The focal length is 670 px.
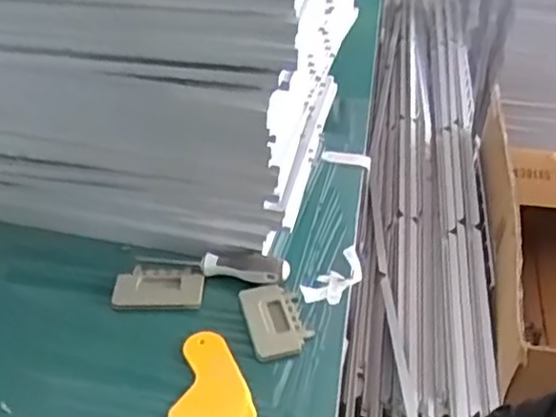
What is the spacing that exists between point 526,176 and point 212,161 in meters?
0.69

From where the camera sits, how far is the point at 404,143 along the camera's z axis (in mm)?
1196

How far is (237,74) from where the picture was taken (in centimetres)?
53.8

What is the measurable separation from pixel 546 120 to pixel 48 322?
1191 millimetres

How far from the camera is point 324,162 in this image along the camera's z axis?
827mm

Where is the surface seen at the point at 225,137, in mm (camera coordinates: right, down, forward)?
(-45, -62, 591)

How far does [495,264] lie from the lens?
3.105ft

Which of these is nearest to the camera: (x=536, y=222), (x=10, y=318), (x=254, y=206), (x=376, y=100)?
(x=254, y=206)

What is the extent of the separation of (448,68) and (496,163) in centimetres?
37.2

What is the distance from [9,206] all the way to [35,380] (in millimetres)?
266

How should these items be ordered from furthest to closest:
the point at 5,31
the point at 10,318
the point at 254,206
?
the point at 10,318 > the point at 254,206 > the point at 5,31

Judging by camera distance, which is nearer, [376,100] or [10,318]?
[10,318]

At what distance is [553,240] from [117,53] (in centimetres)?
83.0

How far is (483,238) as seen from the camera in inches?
38.20

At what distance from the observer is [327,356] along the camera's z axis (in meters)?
0.89

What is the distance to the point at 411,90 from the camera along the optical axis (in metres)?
1.39

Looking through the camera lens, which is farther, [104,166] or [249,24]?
[104,166]

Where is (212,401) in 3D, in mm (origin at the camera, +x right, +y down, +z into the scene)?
(-55, 163, 565)

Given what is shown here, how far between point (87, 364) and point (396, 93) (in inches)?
31.13

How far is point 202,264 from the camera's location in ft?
2.24

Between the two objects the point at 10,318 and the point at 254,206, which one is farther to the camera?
the point at 10,318

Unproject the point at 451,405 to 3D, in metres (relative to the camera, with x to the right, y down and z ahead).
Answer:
(0.200, 0.227, 0.761)

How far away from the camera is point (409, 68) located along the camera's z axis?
1420 mm
